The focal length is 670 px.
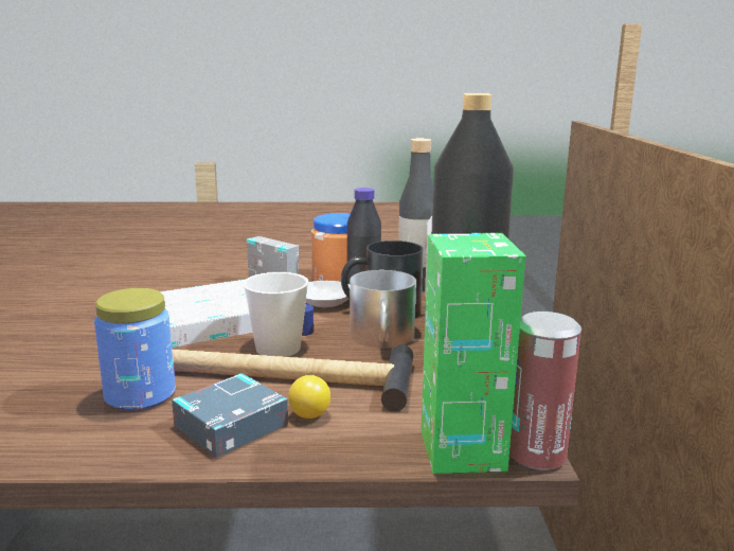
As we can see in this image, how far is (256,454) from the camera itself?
2.021ft

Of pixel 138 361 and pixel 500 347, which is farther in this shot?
pixel 138 361

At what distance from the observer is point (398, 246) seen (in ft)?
3.171

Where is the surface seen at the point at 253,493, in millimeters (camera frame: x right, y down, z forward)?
(-99, 190, 582)

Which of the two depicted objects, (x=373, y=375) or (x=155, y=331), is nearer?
(x=155, y=331)

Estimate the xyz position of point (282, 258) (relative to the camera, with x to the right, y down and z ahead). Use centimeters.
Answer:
(-12.9, -2.7, 101.0)

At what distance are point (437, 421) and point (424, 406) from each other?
2.31 inches

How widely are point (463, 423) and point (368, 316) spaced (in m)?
0.279

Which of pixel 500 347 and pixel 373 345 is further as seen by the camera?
pixel 373 345

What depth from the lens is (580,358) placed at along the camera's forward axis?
1.583 m

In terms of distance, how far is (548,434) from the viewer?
58.1 cm

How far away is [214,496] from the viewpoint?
1.910 ft

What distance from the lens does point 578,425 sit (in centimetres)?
160.0

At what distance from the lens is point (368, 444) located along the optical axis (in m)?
0.634

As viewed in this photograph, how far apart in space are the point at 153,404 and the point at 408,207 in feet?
1.597

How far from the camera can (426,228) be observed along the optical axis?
1.011 m

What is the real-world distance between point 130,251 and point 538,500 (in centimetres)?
91.0
